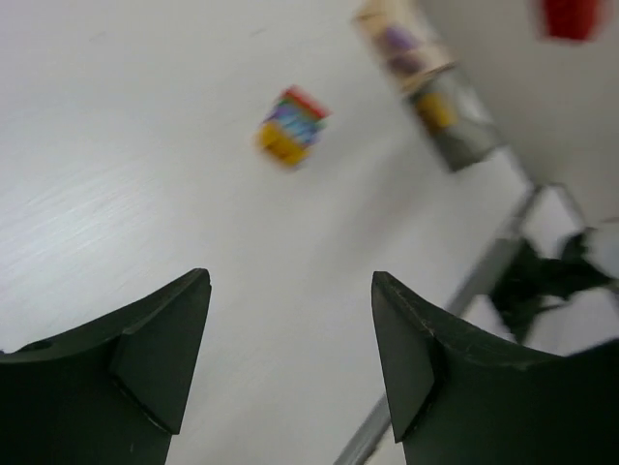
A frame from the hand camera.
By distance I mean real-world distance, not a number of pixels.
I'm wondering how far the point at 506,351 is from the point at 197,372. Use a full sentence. The direct distance between the point at 197,372 and the point at 506,351 works out to 0.348 m.
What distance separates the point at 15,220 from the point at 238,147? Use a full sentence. Measured point to point, the point at 15,220 and the point at 238,147 are 0.234 m apart.
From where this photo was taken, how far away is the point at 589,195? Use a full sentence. The estimated depth of the point at 589,195 from the camera is 0.803 m.
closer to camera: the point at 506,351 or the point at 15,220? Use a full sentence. Of the point at 506,351 and the point at 15,220, the one in front from the camera's view is the point at 506,351.
